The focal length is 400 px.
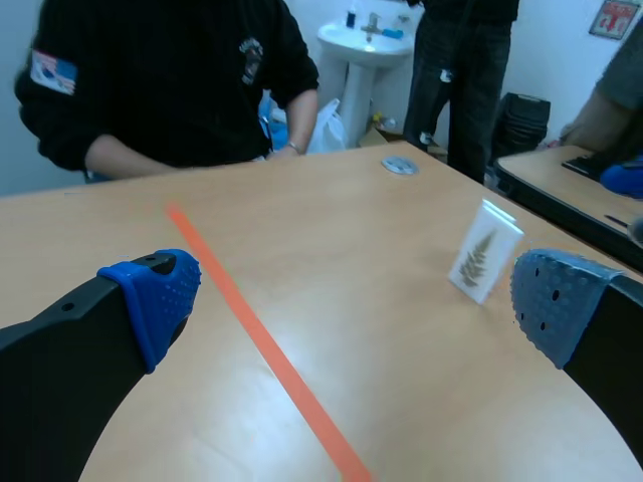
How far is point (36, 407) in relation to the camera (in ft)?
0.20

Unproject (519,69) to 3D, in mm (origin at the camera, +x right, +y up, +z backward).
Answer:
(1143, 1051, -2294)

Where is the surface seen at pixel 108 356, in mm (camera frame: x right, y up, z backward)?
(-44, -22, -80)

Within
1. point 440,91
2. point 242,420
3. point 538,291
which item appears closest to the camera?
point 538,291

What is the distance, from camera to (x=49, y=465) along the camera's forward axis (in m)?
0.06

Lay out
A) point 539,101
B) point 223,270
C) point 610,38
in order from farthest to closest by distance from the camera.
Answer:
point 539,101
point 610,38
point 223,270

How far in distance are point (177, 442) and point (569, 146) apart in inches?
50.83

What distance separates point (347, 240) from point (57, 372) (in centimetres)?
48.1

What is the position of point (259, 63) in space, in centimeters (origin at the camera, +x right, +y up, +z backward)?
(-13.0, 37.1, -78.7)

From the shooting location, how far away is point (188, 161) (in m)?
0.80

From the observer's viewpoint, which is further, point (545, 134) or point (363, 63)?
point (545, 134)

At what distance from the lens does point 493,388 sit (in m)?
0.39

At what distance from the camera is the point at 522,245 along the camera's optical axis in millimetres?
646

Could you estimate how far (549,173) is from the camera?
3.106 feet

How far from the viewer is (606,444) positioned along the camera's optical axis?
1.199 ft

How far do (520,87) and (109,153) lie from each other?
2392 mm

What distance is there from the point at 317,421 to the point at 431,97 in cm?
131.6

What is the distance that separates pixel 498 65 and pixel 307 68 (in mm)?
782

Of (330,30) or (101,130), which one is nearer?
(101,130)

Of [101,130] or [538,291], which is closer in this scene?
[538,291]

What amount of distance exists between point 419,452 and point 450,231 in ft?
1.21

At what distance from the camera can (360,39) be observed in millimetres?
1755

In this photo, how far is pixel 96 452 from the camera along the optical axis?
28.9 centimetres
